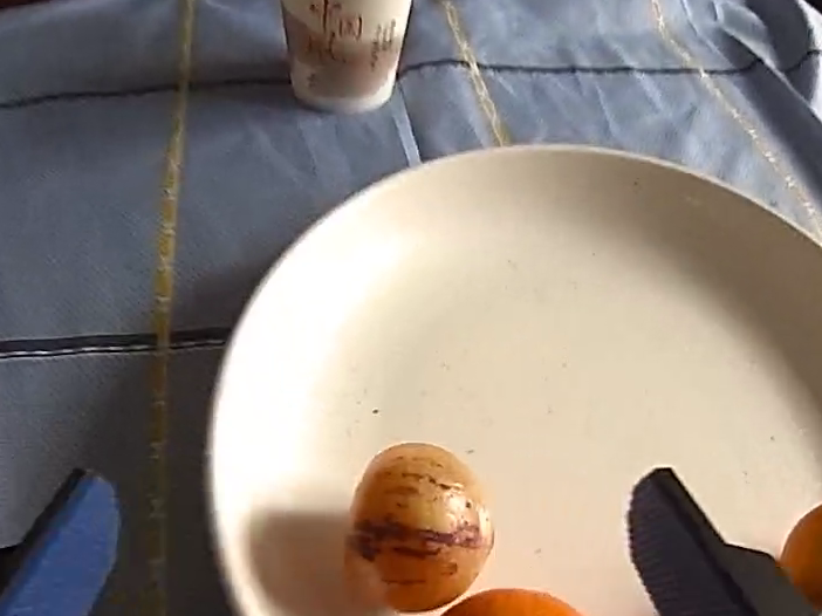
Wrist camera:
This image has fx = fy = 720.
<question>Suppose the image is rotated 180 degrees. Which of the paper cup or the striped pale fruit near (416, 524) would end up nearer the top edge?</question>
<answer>the striped pale fruit</answer>
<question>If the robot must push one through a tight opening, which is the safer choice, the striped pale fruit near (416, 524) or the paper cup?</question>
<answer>the striped pale fruit</answer>
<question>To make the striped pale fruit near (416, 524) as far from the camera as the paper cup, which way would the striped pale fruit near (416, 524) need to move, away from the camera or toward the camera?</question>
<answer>away from the camera</answer>
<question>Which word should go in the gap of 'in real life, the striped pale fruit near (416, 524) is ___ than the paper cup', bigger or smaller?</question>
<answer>smaller</answer>
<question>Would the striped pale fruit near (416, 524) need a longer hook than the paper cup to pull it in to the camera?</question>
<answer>no</answer>
